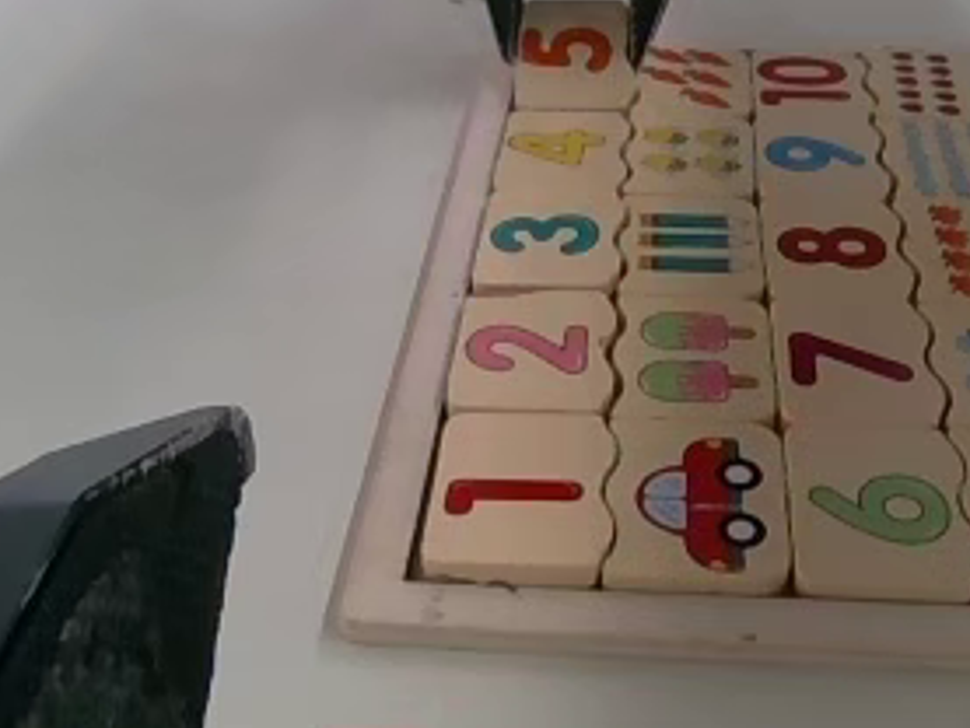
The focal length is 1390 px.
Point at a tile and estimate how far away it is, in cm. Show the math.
Location: (513, 512)
Edge pixels: (433, 496), (605, 503)
Size in pixels = √((605 − 433)² + (503 − 496)²) = 172 px
True size ≈ 2.7 cm
Distance = focal length × true size ÷ size in pixels = 1390 × 2.7 ÷ 172 = 21.8 cm
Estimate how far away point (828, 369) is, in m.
0.24
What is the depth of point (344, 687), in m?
0.19
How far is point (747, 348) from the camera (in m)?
0.25
